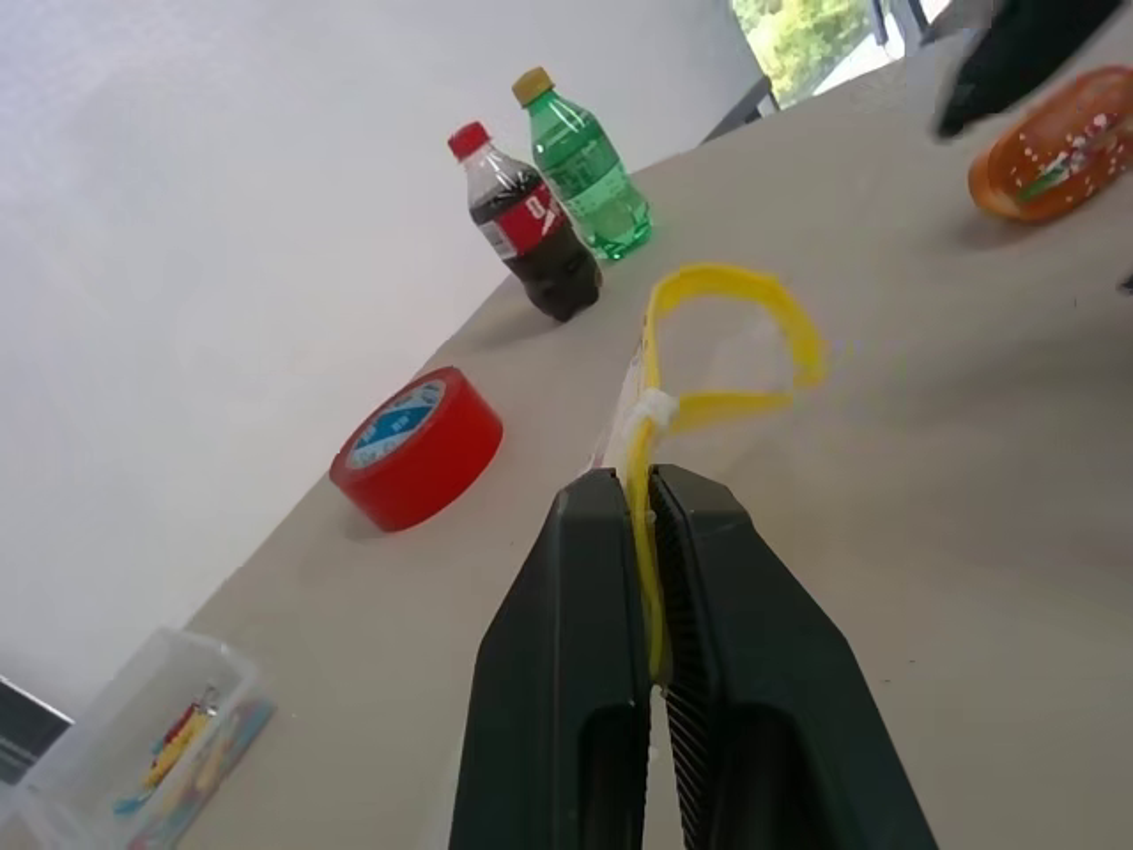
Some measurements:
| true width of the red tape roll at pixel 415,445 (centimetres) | 10.8 |
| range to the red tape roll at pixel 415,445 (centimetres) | 42.7 |
